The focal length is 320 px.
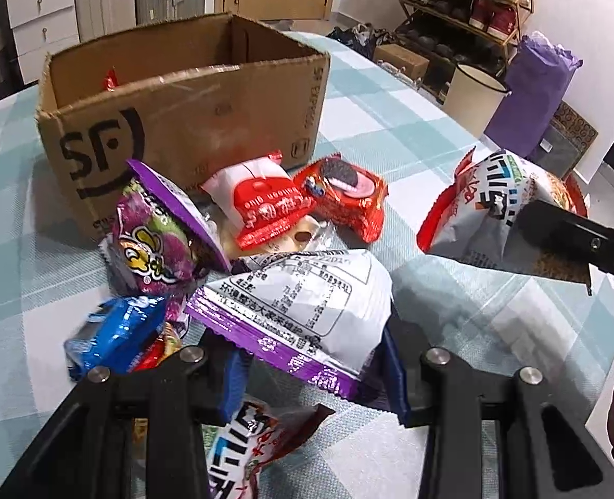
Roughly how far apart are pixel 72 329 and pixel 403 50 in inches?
81.91

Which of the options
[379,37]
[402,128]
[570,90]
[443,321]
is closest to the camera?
[443,321]

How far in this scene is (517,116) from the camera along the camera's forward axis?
1.296 metres

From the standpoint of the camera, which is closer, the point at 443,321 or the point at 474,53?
the point at 443,321

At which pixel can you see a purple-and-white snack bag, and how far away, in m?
(303,302), 0.086 m

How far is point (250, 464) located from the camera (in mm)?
107

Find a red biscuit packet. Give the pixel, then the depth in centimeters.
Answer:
(350, 197), 22.8 centimeters

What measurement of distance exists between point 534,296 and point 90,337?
0.324 meters

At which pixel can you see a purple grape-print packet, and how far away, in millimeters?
(157, 244), 157 millimeters

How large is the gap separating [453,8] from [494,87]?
59.0 cm

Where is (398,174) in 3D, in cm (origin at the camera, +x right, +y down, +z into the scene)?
(9.0, -7.4, 30.2)

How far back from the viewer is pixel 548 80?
106.2cm

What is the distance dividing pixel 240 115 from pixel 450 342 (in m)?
0.216

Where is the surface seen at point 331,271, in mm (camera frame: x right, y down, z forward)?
(7, 6, 93)

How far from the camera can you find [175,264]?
0.159 meters

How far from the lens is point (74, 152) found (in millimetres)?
154

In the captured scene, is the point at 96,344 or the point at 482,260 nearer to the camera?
the point at 96,344

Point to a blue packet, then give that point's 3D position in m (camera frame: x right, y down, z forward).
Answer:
[116,338], at (-0.088, 0.043, 0.126)

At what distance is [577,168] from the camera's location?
4.240ft

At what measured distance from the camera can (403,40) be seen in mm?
1682

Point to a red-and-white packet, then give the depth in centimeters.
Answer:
(261, 203), 19.8 centimeters

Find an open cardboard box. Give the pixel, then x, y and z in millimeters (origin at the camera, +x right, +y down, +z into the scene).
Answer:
[178,114], at (-84, -85, 182)

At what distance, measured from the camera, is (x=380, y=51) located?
1.606 meters
